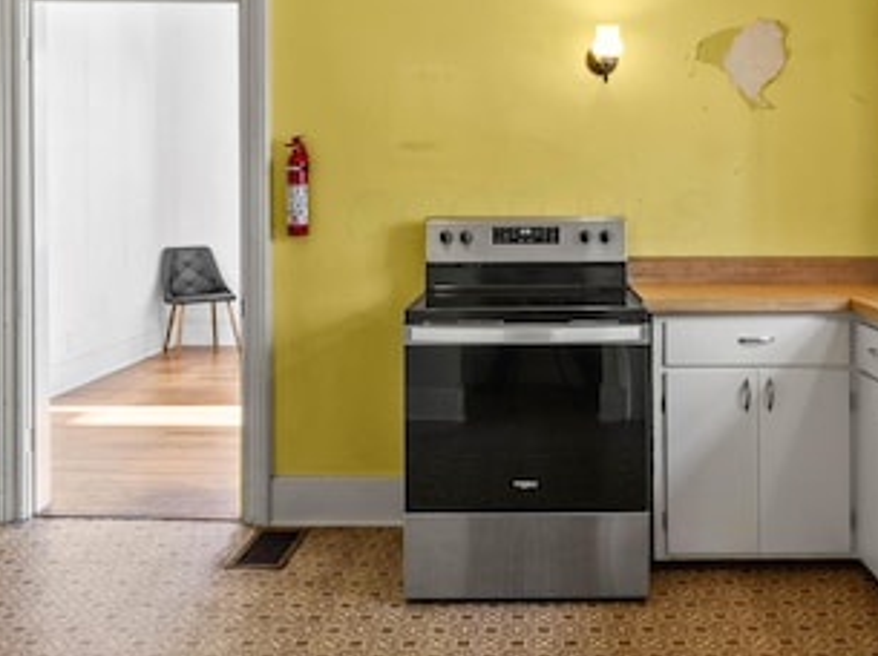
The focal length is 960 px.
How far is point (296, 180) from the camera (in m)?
3.375
